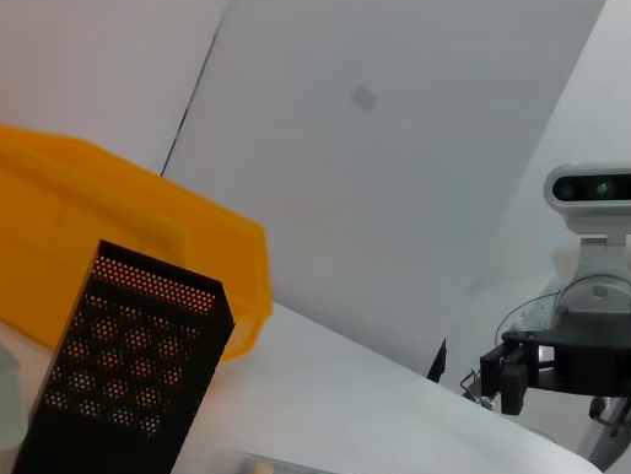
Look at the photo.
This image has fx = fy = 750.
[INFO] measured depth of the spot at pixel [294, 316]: 0.839 meters
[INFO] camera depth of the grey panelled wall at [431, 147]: 0.862 meters
